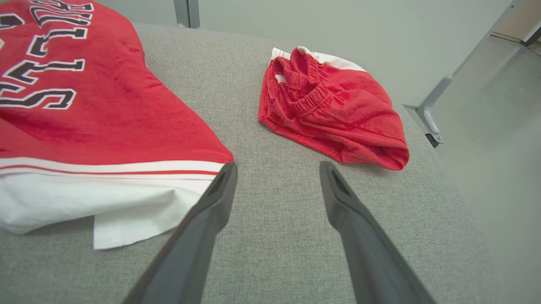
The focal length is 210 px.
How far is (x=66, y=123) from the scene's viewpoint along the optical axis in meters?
0.170

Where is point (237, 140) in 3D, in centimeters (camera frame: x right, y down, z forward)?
(-3.3, -1.1, 21.5)

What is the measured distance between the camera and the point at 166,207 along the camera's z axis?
15.5cm

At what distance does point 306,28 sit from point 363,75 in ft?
1.666

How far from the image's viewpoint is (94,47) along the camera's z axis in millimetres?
192

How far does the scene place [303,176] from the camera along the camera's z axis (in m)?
0.206

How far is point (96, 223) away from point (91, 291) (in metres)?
0.044

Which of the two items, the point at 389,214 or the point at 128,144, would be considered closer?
the point at 128,144

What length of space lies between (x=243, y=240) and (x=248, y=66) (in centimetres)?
24.6

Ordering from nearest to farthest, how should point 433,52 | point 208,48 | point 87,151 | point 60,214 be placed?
1. point 60,214
2. point 87,151
3. point 208,48
4. point 433,52

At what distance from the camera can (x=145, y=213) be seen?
0.524 feet

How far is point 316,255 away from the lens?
169 millimetres

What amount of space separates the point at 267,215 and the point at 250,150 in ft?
0.218

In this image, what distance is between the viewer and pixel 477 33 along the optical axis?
68.0cm

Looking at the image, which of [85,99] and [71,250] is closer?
[71,250]

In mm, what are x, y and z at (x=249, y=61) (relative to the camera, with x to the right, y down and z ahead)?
(-31, -138, 320)

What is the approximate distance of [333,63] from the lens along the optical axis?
0.289 m
